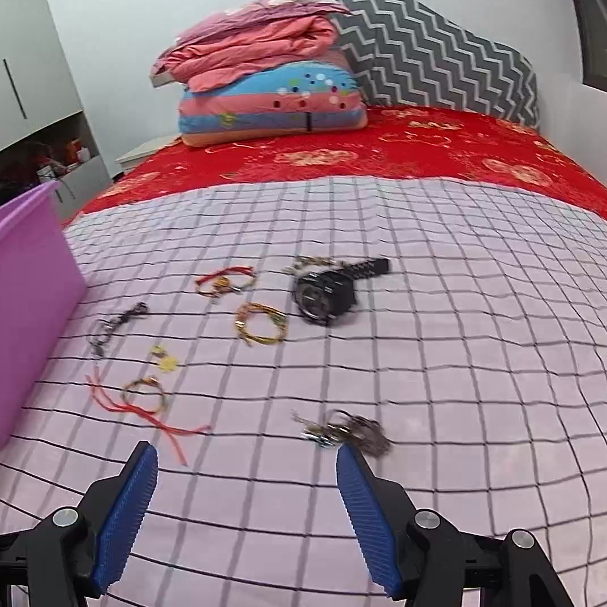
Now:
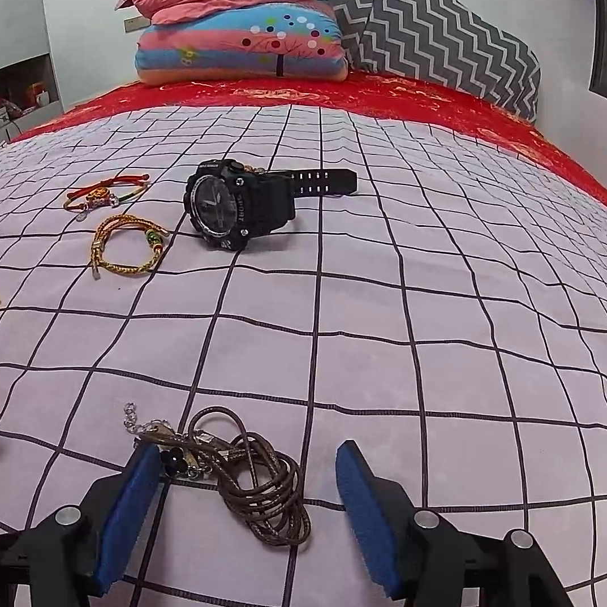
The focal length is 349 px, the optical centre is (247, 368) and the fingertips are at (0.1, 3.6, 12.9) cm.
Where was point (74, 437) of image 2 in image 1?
[271, 429]
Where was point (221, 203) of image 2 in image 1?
[317, 300]
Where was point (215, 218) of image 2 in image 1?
[313, 308]
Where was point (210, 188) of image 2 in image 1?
[310, 291]
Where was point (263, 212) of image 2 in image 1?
[341, 303]
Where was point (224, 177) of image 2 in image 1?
[318, 286]
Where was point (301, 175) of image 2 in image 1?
[357, 268]
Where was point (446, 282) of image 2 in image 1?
[445, 332]
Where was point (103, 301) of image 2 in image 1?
[256, 359]
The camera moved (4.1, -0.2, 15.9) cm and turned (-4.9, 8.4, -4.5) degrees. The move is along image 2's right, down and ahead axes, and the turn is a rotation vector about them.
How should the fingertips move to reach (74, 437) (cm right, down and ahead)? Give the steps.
Same point in image 1: (271, 429)
Lens distortion: too large to triangulate
Depth by eye ≈ 12.3 cm
Right of the camera ≈ -6.8 cm
Down from the camera ≈ 2.7 cm
Offset = (right, down, depth) - fingertips = (-6.8, 2.7, 12.3) - (0.1, 3.6, 12.9) = (-6.9, -0.9, -0.6) cm
Between the fingers? no
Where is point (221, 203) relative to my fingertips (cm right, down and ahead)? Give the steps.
Same point in image 1: (317, 300)
Lens distortion: too large to triangulate
Depth by eye ≈ 18.0 cm
Right of the camera ≈ -1.5 cm
Down from the camera ≈ -9.3 cm
Offset = (right, down, depth) - fingertips = (-1.5, -9.3, 18.0) - (0.1, 3.6, 12.9) = (-1.6, -12.9, 5.1) cm
Between the fingers? no
